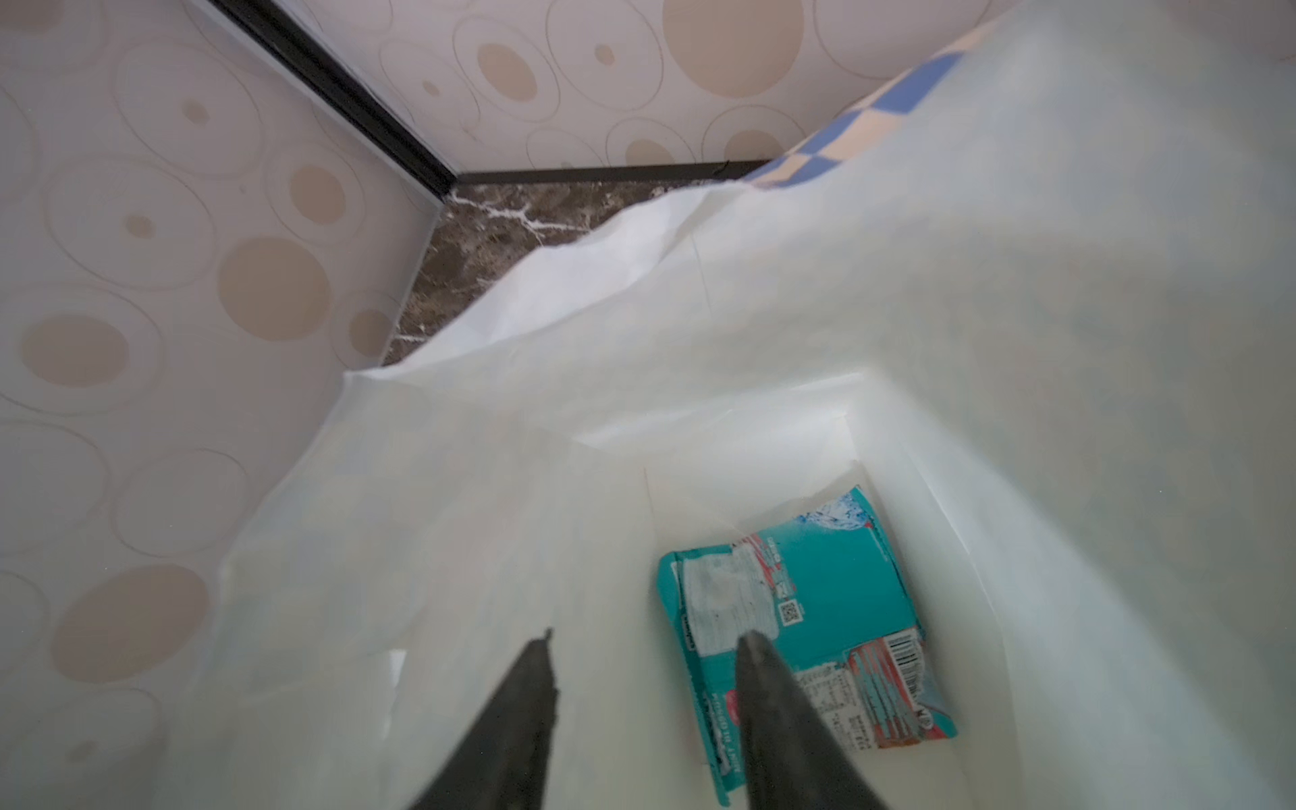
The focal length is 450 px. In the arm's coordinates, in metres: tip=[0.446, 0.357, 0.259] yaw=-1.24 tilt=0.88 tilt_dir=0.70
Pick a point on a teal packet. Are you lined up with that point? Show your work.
Teal packet: at (807, 583)
Spot straight below the gripper: (786, 606)
Offset right in the image ≈ 0.013 m
Offset up in the image ≈ 0.013 m
Image right, in the arm's axes = (cos(yaw), sin(yaw)) = (cos(-1.24), sin(-1.24)) = (0.325, -0.946)
Image up, in the arm's axes = (-sin(yaw), cos(yaw)) = (0.946, 0.325)
Move = offset right × image right + offset up × image up = 0.013 × (0.325, -0.946) + 0.013 × (0.946, 0.325) = (0.017, -0.008) m
Target = tip + move = (0.446, 0.357) + (0.017, -0.008) = (0.463, 0.349) m
Length of the move = √(0.017² + (-0.008)²) = 0.019 m
Lined up (within 0.02 m)? 0.019 < 0.02, so yes
